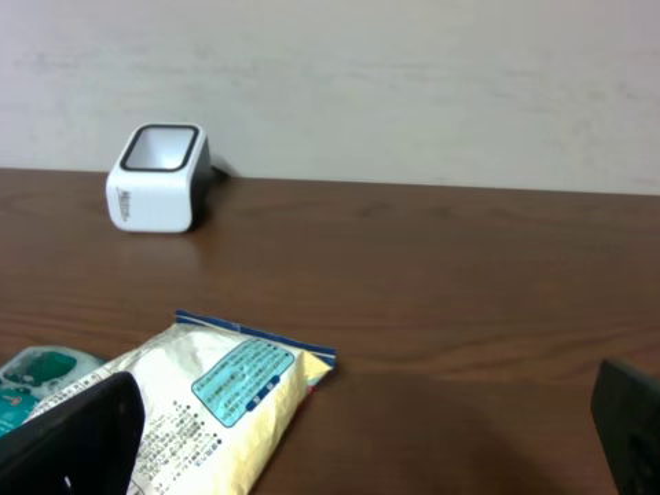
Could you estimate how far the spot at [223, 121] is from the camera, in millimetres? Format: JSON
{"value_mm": 577}

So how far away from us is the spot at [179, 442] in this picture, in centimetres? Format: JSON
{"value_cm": 23.9}

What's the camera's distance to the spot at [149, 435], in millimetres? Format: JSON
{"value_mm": 236}

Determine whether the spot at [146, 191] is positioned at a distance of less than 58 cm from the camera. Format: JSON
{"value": true}

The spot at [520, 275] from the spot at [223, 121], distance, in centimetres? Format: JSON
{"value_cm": 40.2}

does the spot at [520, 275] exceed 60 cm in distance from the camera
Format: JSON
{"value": false}

